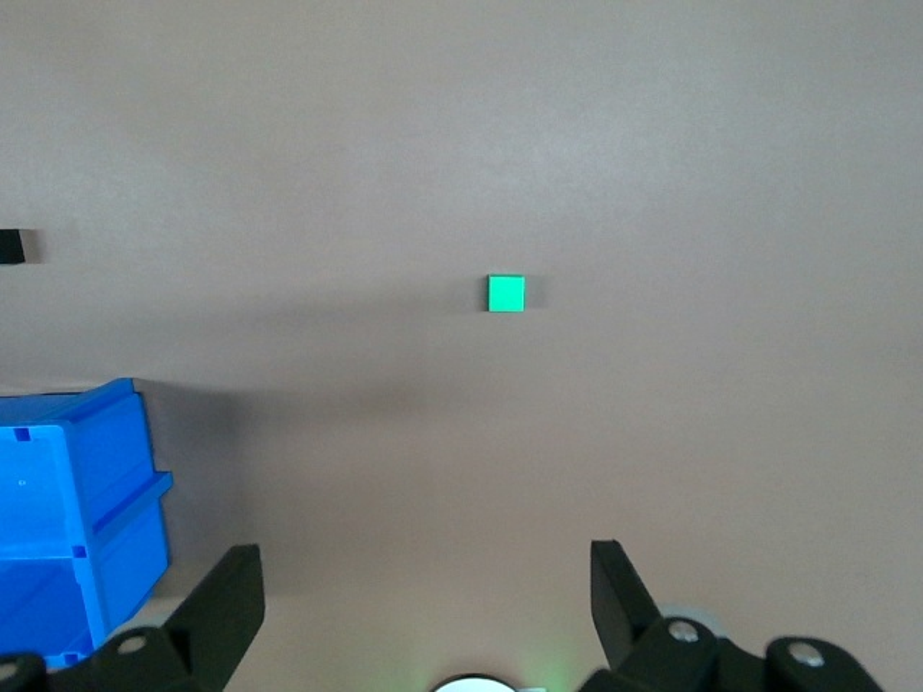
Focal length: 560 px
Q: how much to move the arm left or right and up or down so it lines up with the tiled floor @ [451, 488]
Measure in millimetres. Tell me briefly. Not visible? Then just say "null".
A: null
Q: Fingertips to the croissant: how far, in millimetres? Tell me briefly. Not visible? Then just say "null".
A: null
